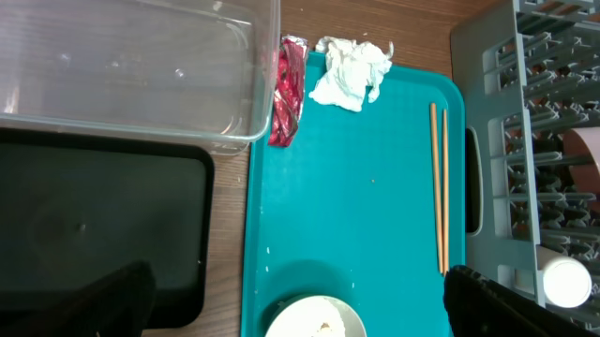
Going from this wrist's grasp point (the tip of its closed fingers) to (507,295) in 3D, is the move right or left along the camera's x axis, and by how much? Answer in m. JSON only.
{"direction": "right", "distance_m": 0.050}

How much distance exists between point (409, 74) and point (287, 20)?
0.613 feet

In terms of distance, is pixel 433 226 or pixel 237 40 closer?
pixel 237 40

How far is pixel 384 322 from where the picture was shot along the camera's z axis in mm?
398

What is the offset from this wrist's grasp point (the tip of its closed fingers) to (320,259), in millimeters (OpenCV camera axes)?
(25, 80, 289)

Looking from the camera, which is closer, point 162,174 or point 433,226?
point 162,174

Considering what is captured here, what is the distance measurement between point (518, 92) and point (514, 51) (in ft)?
0.178

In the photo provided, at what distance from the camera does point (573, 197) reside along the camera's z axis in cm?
38.2

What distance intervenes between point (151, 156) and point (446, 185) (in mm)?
395

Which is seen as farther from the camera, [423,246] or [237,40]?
[423,246]

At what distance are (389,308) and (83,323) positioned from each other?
1.324 ft

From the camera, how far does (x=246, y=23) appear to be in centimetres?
38.7

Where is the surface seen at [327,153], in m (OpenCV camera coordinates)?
(0.035, -0.020, 0.401)

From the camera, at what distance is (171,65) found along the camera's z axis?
361 millimetres

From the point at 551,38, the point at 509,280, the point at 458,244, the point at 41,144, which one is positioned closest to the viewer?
the point at 41,144

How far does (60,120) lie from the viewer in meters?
0.241

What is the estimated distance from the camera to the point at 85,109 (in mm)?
333

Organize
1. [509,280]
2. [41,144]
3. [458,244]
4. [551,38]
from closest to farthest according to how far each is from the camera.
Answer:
[41,144]
[509,280]
[458,244]
[551,38]

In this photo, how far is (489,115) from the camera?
1.349ft

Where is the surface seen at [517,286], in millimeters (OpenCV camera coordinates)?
(269, 147, 375)

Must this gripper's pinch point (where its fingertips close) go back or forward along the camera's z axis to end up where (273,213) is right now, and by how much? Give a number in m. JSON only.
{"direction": "forward", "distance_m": 0.279}

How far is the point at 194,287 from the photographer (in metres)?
0.344

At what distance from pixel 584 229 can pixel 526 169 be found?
133 mm

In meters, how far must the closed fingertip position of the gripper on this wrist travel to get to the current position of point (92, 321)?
0.054

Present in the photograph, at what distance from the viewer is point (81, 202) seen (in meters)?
0.324

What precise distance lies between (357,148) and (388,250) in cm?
14.4

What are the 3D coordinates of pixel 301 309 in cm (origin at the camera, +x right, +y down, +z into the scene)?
(0.0, 16.6, 36.0)
